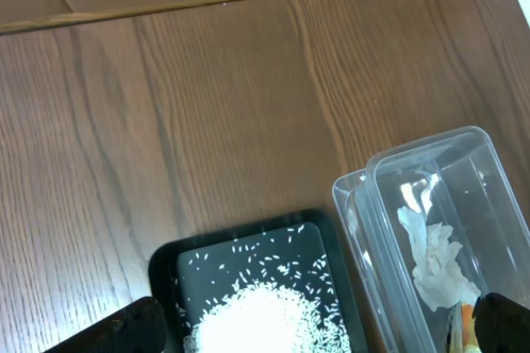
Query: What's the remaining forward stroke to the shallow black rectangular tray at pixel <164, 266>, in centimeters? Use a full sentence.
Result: In the pointing direction, the distance still to close between the jaws and the shallow black rectangular tray at pixel <164, 266> is 21.9 centimeters.
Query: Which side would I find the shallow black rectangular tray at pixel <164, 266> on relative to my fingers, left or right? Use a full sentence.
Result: To bring the tool in line with the shallow black rectangular tray at pixel <164, 266>, nudge it left.
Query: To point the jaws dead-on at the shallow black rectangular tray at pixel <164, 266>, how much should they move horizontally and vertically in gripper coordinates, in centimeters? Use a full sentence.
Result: The alignment correction needed for the shallow black rectangular tray at pixel <164, 266> in gripper coordinates is 16.0 centimeters to the left and 15.7 centimeters down.
